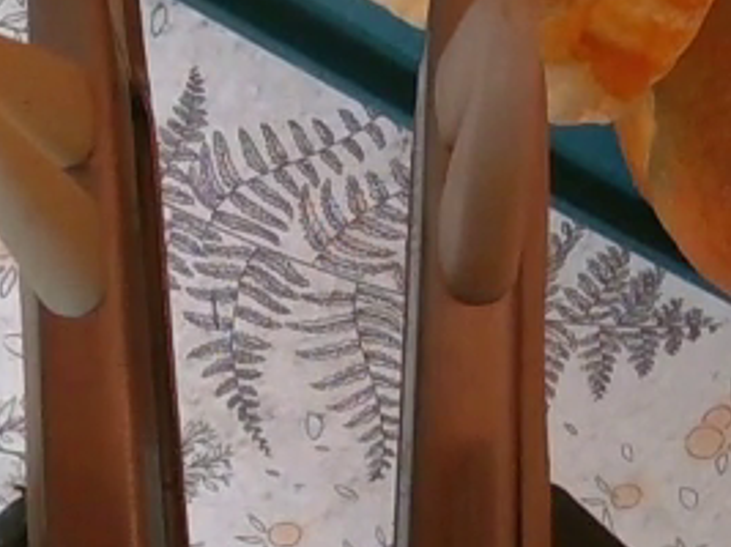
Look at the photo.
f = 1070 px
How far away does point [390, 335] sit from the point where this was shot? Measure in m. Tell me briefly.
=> Somewhere near 0.246 m.
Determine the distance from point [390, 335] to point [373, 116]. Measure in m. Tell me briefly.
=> Somewhere around 0.054 m.
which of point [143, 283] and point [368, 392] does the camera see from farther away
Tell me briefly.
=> Looks like point [368, 392].
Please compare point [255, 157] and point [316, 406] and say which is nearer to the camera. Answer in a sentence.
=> Point [255, 157] is closer.
